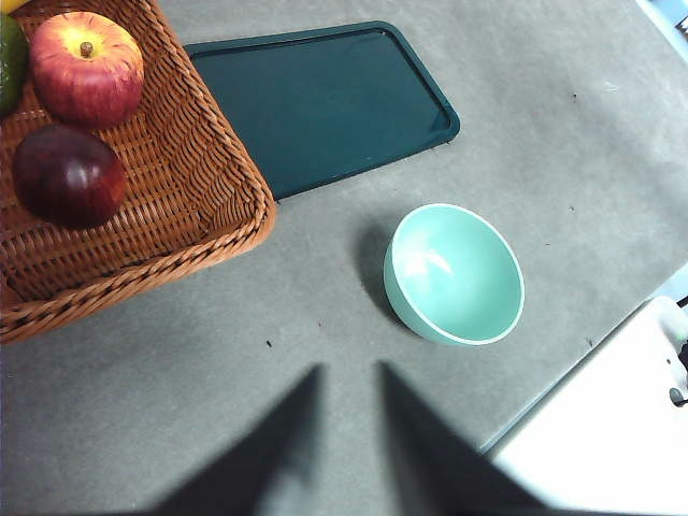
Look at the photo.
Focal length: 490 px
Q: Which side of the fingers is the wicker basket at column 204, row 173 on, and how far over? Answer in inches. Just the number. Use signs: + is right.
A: -4
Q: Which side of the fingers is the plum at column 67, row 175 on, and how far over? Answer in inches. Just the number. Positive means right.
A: -6
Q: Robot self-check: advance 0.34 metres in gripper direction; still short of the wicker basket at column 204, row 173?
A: Nope
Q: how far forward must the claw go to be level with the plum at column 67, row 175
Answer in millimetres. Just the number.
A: 174
